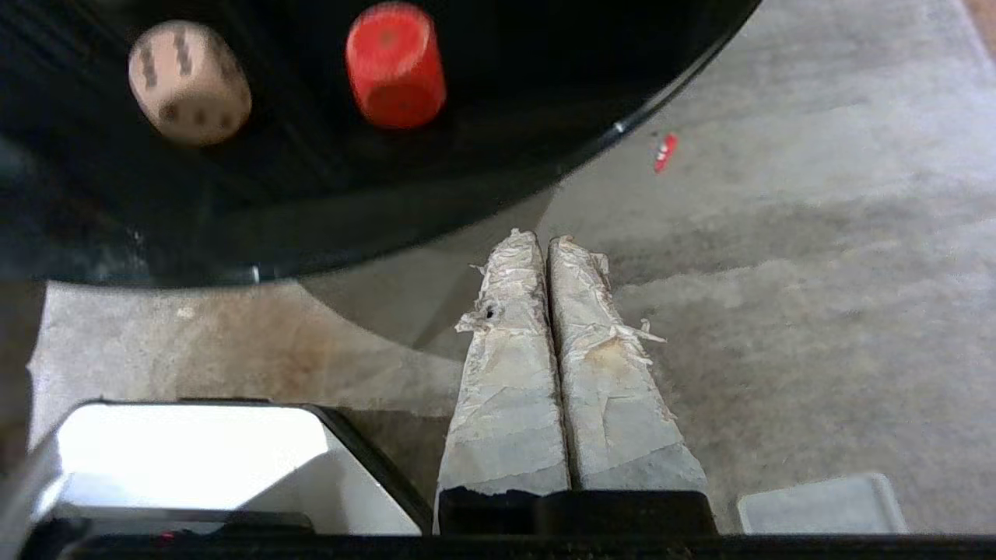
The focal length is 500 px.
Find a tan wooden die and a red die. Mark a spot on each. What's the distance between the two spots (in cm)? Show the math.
Tan wooden die: pixel (189, 83), depth ≈ 28.6 cm
Red die: pixel (396, 64), depth ≈ 27.7 cm
Gap in the image plane ≈ 12.1 cm
Depth gap = 28.6 - 27.7 = 0.9 cm
Straight-line distance = sqrt(gap in the image plane^2 + depth gap^2) = sqrt(12.1^2 + 0.9^2) = 12.1 cm
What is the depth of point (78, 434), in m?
0.469
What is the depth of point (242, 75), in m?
0.322
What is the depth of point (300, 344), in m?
0.729
